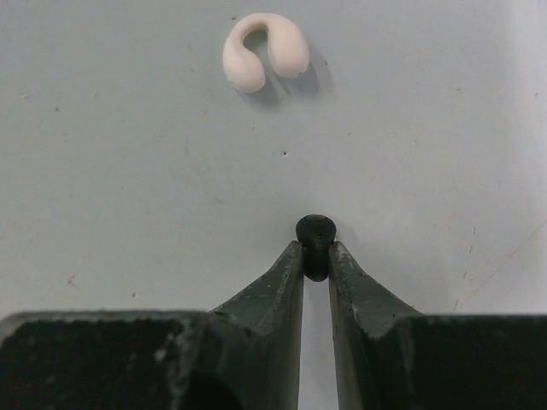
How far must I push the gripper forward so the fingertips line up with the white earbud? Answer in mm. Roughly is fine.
30 mm
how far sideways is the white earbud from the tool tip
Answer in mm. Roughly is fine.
Left 9 mm
